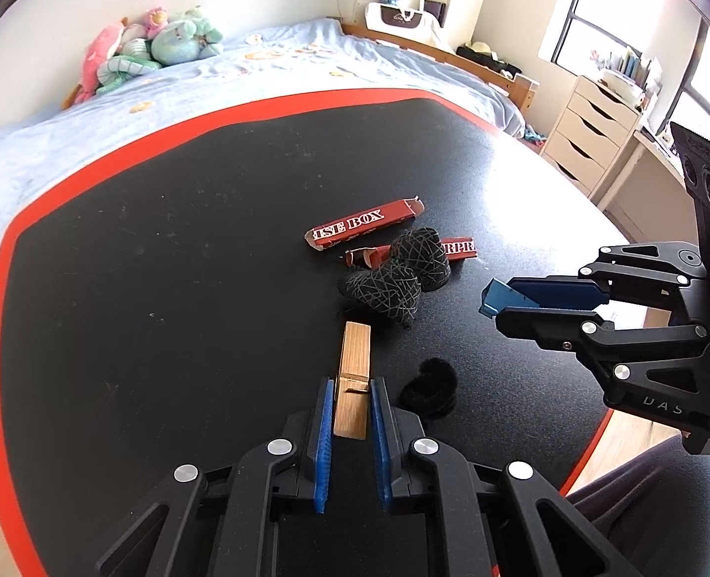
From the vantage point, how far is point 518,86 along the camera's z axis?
68.9cm

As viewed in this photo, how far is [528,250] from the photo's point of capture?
0.785 ft

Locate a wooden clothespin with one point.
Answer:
[354, 370]

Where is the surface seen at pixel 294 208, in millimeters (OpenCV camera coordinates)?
(-45, -61, 224)

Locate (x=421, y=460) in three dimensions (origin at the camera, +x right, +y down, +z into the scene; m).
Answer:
(0.018, 0.045, 0.070)

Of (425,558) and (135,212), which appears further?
(135,212)

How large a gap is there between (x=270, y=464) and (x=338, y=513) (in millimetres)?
75

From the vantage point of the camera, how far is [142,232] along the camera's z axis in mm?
193

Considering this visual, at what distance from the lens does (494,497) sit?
60mm

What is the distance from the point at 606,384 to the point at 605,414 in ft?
0.39

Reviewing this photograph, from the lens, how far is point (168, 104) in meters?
0.50

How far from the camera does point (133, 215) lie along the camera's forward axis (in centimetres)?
20.3

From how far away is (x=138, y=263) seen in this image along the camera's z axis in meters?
0.18

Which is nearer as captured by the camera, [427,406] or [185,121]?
[427,406]

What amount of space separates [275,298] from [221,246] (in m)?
0.06

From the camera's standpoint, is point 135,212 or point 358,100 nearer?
point 135,212

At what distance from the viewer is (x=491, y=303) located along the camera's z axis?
0.15 metres

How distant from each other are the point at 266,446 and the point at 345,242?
0.508ft
